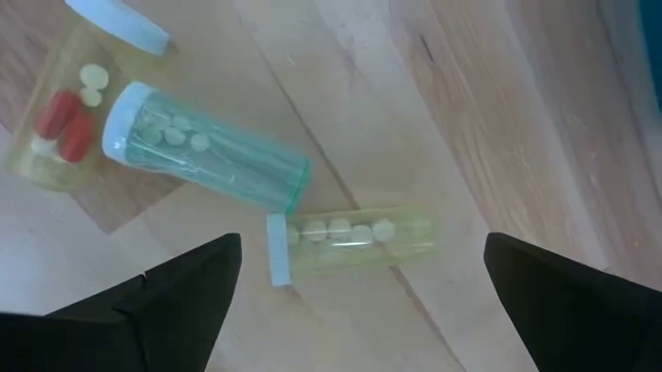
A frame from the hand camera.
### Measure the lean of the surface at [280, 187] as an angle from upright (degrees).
around 80 deg

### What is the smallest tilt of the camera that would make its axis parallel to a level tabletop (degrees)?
around 73 deg

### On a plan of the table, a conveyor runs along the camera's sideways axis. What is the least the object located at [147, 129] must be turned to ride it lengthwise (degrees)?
around 27 deg

